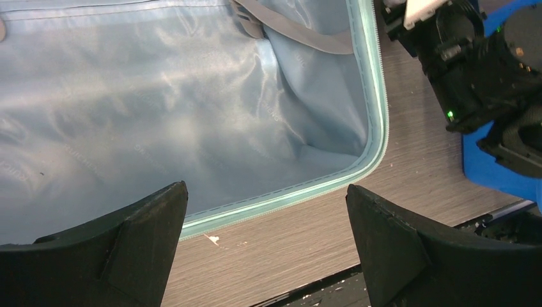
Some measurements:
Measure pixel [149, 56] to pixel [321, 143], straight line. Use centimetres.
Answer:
20.6
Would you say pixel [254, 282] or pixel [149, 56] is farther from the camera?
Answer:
pixel [254, 282]
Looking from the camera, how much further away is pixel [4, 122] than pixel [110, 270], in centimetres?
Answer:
16.4
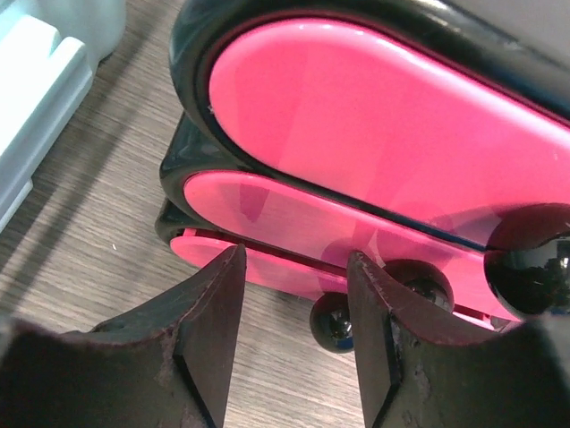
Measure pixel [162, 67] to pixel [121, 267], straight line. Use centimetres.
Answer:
12.7
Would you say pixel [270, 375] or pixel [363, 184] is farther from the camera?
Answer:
pixel [270, 375]
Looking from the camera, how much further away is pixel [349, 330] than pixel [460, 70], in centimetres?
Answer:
11.6
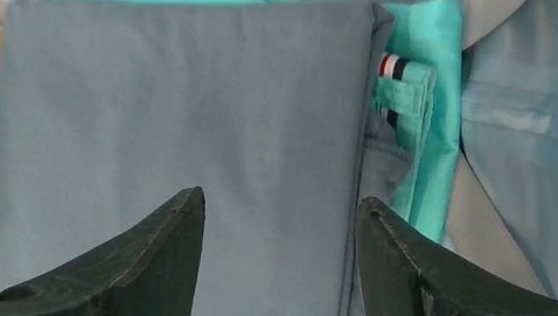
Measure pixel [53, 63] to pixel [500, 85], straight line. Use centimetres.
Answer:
23.6
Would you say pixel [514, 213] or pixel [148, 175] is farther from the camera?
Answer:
pixel [148, 175]
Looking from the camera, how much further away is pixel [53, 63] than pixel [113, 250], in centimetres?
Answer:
18.9
